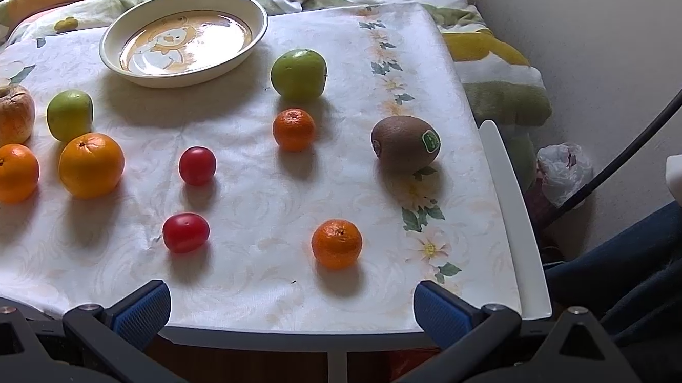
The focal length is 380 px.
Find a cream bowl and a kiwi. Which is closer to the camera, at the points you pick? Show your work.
Cream bowl: at (225, 2), depth: about 44.5 cm
Kiwi: at (405, 143), depth: about 29.6 cm
Comparison: 29.6 < 44.5
Closer to the camera: kiwi
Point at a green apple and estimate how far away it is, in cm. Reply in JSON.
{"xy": [68, 108], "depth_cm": 30.5}
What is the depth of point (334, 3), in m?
0.85
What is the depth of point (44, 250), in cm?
26.9
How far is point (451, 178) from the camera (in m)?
0.31
